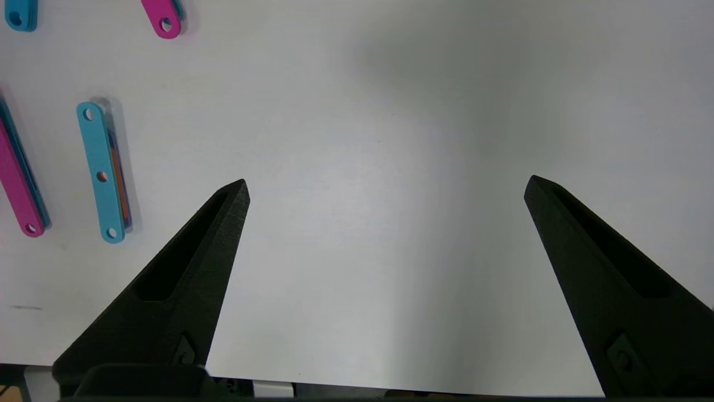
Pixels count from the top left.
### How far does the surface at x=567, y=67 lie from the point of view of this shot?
~25.6 centimeters.

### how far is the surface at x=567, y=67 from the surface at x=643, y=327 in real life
~23.6 centimeters.

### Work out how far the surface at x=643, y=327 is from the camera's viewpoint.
~7.5 centimeters.

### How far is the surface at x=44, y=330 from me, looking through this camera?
~36.8 centimeters.

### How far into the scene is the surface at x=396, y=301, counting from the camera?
~32.1 centimeters.

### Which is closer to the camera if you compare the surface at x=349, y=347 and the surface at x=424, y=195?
The surface at x=424, y=195.

